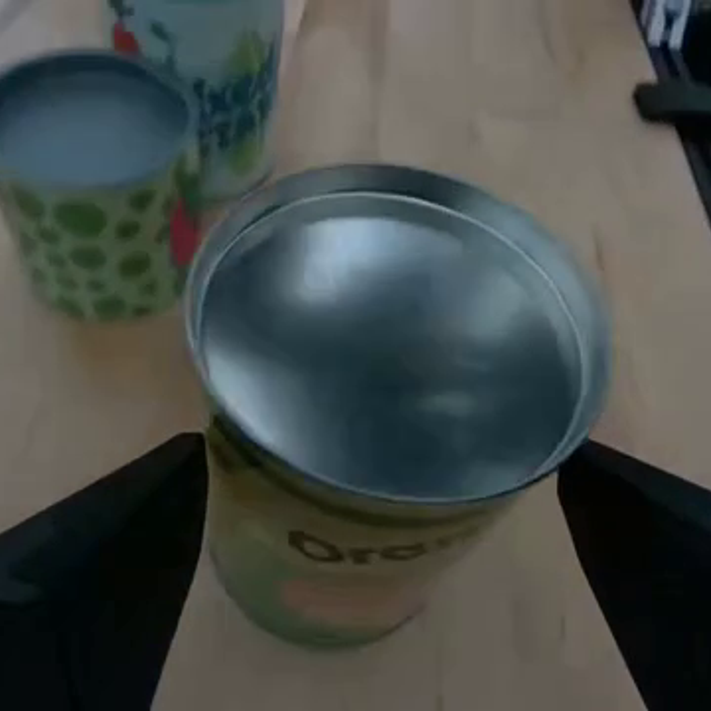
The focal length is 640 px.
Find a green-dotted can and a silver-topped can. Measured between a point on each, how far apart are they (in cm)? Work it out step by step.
Green-dotted can: pixel (83, 117), depth: about 18.9 cm
Silver-topped can: pixel (399, 322), depth: about 10.2 cm
Difference across the image: about 10.8 cm
Depth difference = 18.9 - 10.2 = 8.7 cm
Total distance = sqrt(difference across the image^2 + depth difference^2) = sqrt(10.8^2 + 8.7^2) = 13.9 cm
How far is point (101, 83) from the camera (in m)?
0.20
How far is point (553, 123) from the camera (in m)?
0.31
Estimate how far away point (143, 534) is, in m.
0.08
